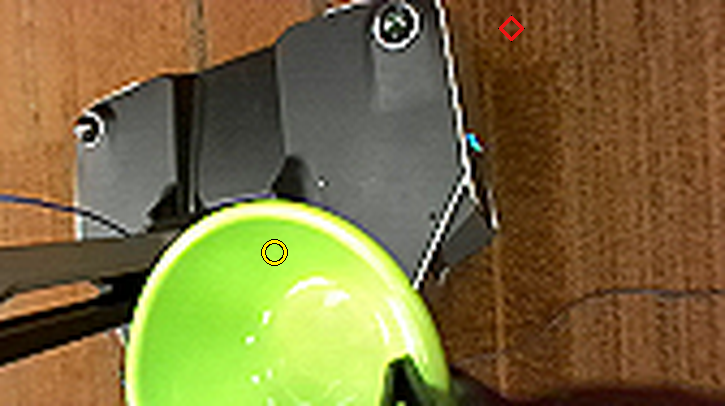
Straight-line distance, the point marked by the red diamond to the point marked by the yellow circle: 27.2 in.
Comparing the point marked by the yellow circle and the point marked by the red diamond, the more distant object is the point marked by the red diamond.
